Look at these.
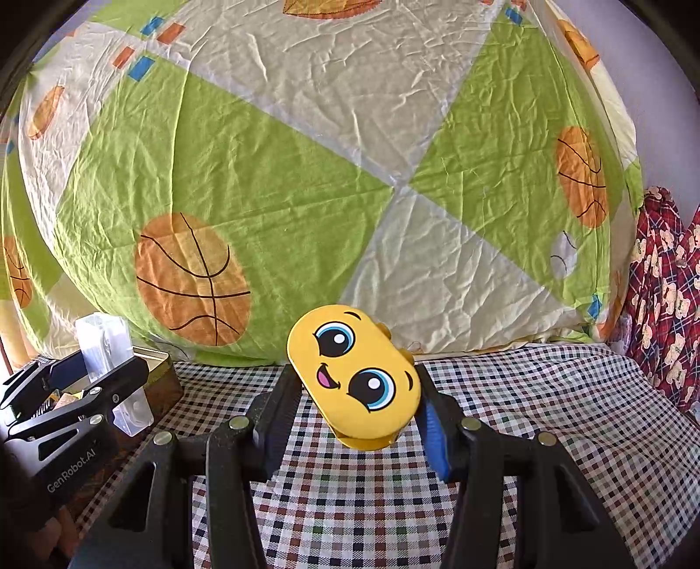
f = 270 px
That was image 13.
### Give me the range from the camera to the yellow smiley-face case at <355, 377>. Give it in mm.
~95 mm

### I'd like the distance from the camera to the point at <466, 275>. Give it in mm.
~284 mm

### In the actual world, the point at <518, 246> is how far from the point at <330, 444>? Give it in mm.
~300 mm

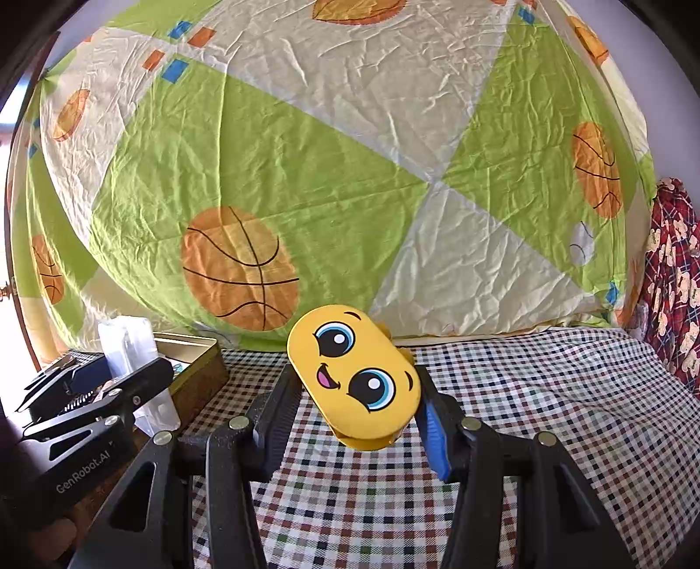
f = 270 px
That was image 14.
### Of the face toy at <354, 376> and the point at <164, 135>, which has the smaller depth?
the face toy at <354, 376>

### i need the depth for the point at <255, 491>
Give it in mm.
~157 mm

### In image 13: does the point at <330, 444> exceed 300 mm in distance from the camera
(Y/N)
N

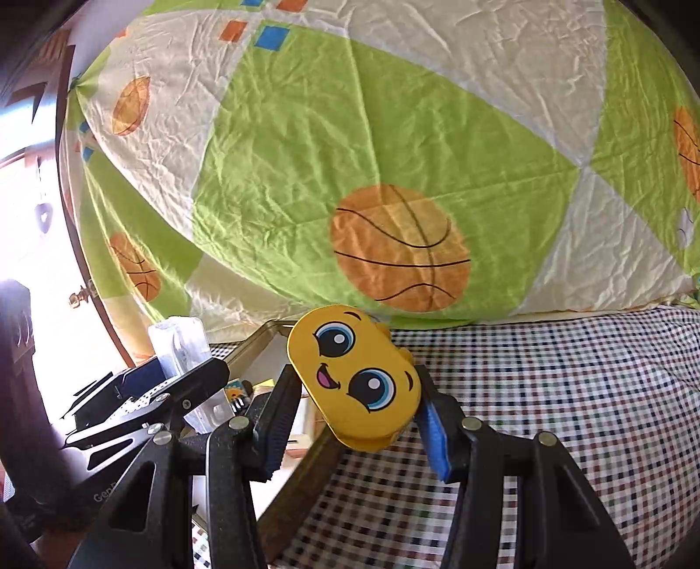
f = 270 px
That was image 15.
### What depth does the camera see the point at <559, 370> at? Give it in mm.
~227 mm

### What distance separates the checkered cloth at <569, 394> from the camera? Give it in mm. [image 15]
~197 mm

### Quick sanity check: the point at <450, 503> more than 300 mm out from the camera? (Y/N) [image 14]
N

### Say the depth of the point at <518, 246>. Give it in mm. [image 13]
~279 mm

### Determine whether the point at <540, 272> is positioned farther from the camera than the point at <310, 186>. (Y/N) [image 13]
Y

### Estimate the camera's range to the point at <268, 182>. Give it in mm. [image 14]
~265 mm

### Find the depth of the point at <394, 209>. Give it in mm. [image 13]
~257 mm

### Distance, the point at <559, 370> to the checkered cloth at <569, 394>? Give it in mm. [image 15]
~36 mm

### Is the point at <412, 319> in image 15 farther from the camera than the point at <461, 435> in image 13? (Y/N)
Y

